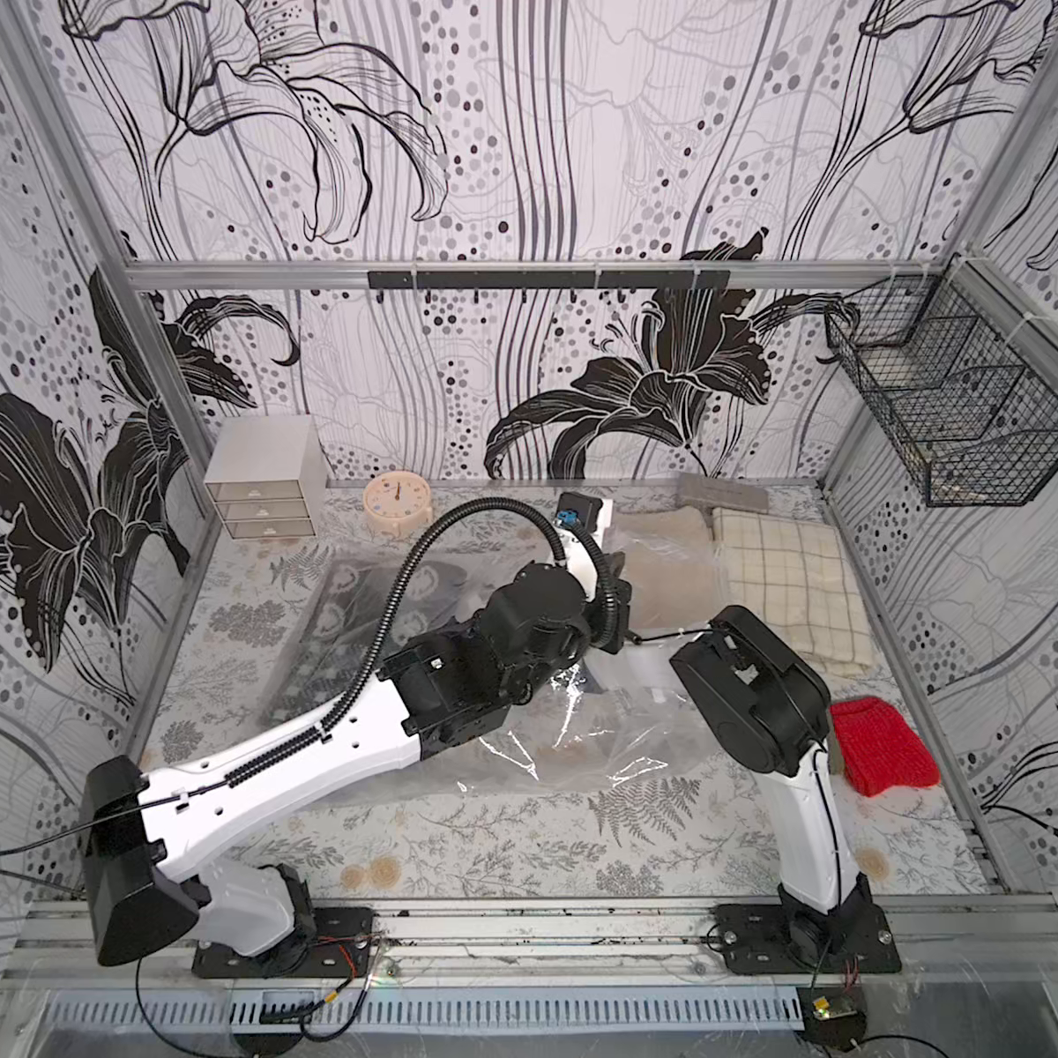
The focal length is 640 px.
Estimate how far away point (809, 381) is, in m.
1.113
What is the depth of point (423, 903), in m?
0.785
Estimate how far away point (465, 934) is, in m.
0.765
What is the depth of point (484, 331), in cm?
103.7
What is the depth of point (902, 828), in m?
0.831
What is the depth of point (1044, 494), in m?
0.777
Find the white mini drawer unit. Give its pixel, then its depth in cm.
(265, 474), 106.5 cm
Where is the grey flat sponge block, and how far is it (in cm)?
(702, 491), 118.1 cm
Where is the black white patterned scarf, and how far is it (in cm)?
(363, 596), 90.4 cm
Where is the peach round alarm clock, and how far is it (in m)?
(398, 503), 1.174 m
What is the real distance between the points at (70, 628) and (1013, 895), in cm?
126.7
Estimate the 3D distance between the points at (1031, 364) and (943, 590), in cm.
35.1
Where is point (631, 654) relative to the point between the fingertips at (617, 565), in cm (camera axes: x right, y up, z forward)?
1.8, -9.5, 1.8
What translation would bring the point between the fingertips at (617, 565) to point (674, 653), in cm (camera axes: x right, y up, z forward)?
4.4, -8.1, -5.4
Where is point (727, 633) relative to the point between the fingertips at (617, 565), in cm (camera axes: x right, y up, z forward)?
9.8, -6.4, -4.2
